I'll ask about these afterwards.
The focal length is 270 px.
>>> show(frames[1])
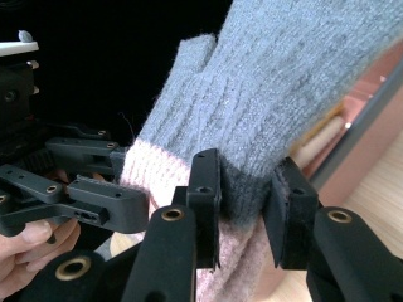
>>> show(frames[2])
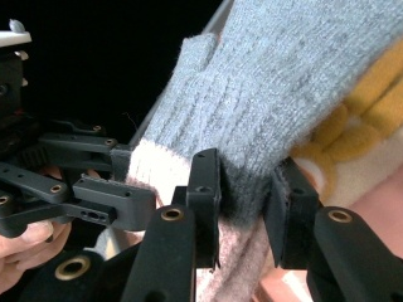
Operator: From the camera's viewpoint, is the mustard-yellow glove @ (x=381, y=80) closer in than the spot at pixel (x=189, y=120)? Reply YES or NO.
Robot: NO
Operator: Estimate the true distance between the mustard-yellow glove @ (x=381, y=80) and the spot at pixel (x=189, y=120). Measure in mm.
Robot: Approximately 126 millimetres
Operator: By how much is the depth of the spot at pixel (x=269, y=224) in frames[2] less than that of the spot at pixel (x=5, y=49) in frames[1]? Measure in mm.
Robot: 82 millimetres
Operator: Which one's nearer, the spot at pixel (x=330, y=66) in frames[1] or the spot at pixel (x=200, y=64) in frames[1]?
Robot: The spot at pixel (x=330, y=66) in frames[1]
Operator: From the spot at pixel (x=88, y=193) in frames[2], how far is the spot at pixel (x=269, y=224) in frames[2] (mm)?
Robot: Approximately 92 millimetres
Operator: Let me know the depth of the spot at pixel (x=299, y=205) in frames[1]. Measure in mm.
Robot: Approximately 72 millimetres
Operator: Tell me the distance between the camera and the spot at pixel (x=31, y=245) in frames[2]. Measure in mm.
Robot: Approximately 161 millimetres
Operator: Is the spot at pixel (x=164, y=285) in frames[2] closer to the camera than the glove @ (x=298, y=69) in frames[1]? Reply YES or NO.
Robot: YES
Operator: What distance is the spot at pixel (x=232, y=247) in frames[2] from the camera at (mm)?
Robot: Approximately 94 millimetres
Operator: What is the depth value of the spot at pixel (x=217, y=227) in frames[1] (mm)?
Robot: Approximately 74 millimetres
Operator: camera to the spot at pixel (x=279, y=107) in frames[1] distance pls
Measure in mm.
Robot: Approximately 94 millimetres
